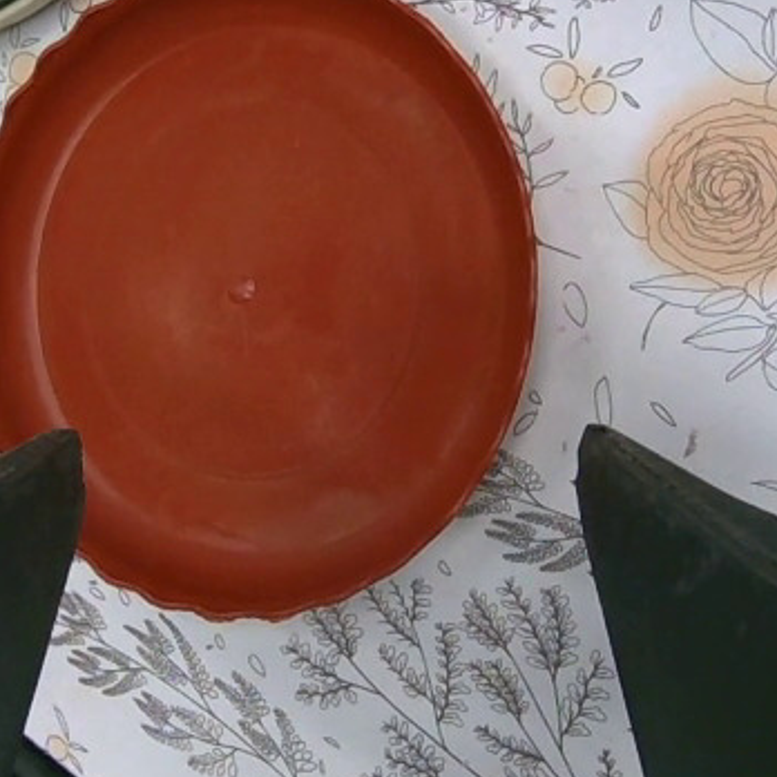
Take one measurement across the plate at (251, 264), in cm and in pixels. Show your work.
Real size ≈ 16.9 cm
Edge pixels: (60, 43), (446, 521)
Size in pixels = √((446 - 60)² + (521 - 43)²) = 614 px
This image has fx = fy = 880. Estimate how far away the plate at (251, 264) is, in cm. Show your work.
Depth = focal length × real size / size in pixels = 880 × 16.9 / 614 = 24.2 cm
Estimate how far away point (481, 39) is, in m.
0.220
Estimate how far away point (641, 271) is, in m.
0.206
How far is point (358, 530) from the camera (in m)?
0.231
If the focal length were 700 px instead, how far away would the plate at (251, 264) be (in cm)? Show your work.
Depth = focal length × real size / size in pixels = 700 × 16.9 / 614 = 19.3 cm
